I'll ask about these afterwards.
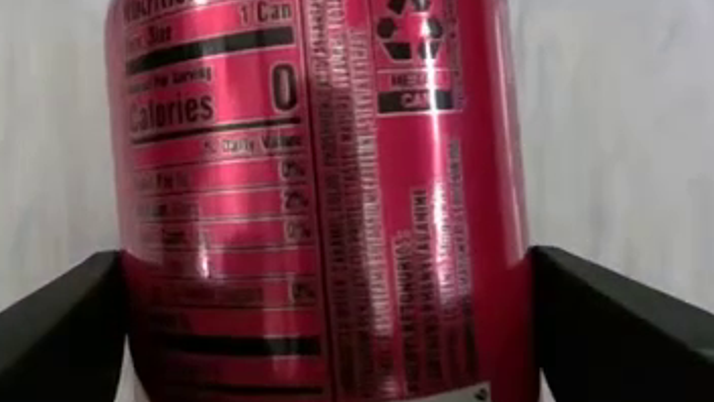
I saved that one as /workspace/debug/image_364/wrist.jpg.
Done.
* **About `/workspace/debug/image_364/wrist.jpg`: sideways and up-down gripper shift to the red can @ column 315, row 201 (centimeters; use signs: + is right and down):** (-0.4, -2.7)
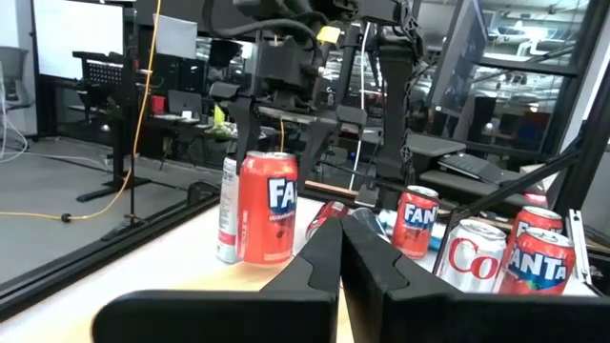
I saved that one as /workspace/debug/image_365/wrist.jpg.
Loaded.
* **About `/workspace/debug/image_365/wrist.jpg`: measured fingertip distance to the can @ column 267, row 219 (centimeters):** 23.1
